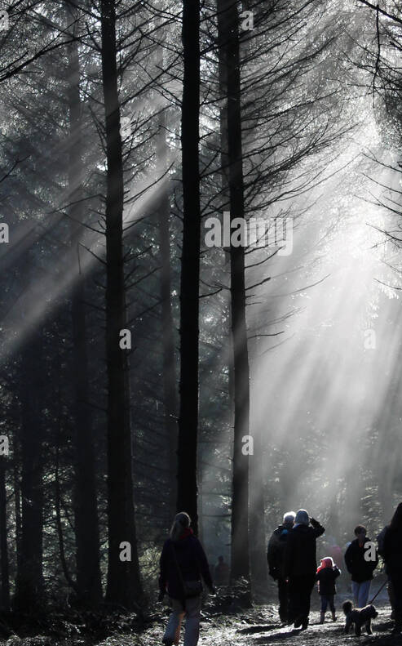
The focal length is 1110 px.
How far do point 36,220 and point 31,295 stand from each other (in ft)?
7.46

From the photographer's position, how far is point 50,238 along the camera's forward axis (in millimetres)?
33549

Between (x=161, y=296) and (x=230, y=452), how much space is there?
14.9 m

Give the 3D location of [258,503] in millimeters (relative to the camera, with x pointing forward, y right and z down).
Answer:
(27416, 1408, 4419)

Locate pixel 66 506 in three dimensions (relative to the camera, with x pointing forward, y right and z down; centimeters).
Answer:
(3054, -364, 497)

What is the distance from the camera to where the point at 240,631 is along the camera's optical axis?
15.7 meters

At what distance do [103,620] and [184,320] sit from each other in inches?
154

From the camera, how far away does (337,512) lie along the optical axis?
5070 centimetres

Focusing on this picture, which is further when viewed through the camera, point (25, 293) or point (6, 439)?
point (25, 293)

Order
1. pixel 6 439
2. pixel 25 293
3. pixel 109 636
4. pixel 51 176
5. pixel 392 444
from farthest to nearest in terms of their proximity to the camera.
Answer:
pixel 392 444 > pixel 25 293 > pixel 51 176 > pixel 6 439 > pixel 109 636

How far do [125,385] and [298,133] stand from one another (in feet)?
18.9

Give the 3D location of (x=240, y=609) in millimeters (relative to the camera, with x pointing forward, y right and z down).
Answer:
(18443, 663, 4699)

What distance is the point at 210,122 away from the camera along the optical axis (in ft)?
79.6

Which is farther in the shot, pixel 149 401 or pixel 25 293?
pixel 149 401

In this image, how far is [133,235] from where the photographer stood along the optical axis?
115 feet

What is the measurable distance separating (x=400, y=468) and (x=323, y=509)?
13.6 ft

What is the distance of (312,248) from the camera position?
87.0ft

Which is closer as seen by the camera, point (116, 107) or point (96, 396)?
point (116, 107)

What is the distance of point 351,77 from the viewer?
63.2 ft

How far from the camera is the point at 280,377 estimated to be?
42.0 metres

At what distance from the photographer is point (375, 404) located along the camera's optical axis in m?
47.7

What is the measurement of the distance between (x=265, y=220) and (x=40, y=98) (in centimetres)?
622

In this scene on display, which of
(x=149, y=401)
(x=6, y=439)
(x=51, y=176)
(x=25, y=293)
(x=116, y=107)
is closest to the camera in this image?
(x=116, y=107)
